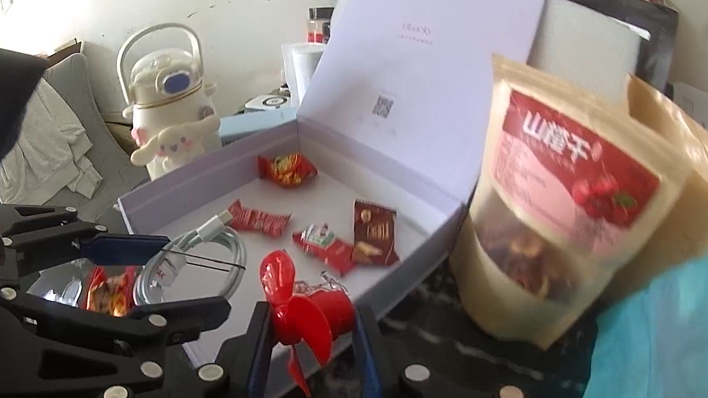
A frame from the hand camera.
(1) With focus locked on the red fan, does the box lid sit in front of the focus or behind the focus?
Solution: behind the focus
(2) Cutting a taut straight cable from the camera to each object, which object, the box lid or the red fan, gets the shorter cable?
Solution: the red fan
